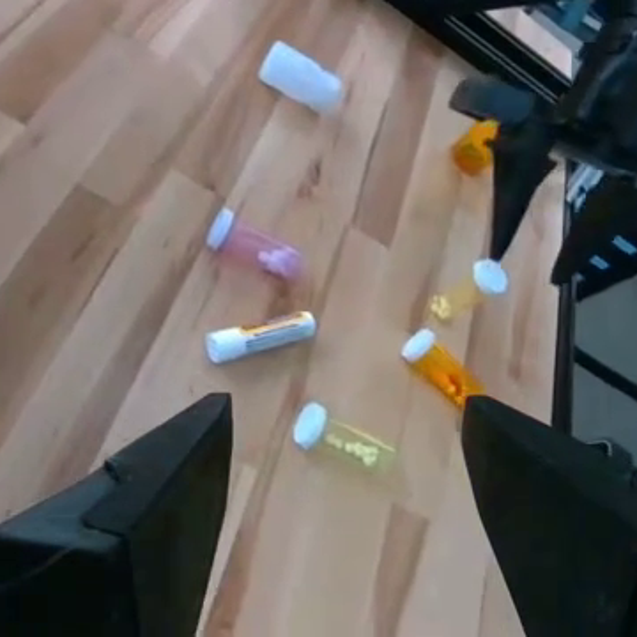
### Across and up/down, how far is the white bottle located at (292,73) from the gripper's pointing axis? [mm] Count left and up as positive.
[22, 88]

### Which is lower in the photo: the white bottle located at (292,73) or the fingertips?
the fingertips

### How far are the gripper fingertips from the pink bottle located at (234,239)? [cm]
29

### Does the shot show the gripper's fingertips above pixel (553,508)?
yes

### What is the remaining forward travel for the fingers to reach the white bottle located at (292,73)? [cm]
40

